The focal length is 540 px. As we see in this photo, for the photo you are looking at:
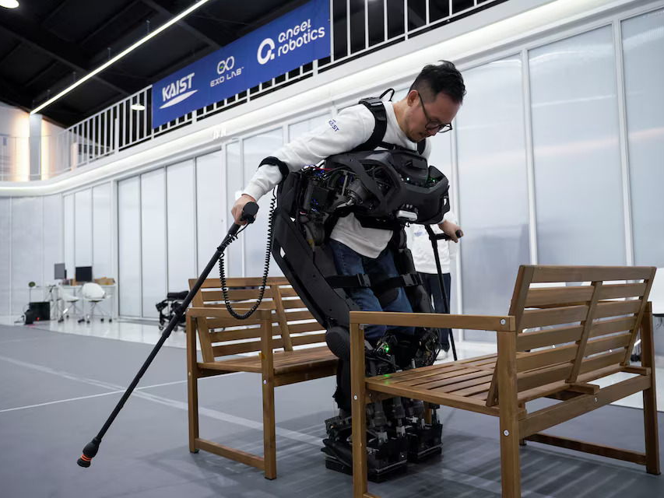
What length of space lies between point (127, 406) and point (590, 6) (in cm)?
490

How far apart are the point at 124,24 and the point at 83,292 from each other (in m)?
5.86

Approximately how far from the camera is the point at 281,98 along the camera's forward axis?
25.3 feet

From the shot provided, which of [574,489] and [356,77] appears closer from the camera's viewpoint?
[574,489]

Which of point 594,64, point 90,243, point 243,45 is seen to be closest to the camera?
point 594,64

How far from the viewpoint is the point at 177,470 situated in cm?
208

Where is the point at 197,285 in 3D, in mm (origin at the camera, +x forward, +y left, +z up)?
(2251, 557, -153)

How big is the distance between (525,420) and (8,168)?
1639cm

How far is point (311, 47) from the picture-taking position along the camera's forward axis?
258 inches

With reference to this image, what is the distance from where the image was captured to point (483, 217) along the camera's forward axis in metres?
5.56

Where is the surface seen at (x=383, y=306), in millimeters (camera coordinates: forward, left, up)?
(2049, -196, -217)

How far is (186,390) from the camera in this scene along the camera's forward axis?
12.2 feet

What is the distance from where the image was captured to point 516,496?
1236mm

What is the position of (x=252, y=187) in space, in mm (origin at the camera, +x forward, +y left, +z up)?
(1888, 276, 213)

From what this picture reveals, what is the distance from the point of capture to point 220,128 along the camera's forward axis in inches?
350

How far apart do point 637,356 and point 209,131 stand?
7.29 metres

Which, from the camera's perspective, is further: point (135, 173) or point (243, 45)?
point (135, 173)

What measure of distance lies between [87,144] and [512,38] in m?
10.4

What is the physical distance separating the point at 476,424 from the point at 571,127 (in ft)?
11.3

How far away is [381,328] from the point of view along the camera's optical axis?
1.87 m

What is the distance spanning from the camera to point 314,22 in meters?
6.51

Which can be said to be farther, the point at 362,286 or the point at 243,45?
the point at 243,45

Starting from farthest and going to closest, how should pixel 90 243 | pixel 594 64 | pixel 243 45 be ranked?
pixel 90 243 > pixel 243 45 > pixel 594 64
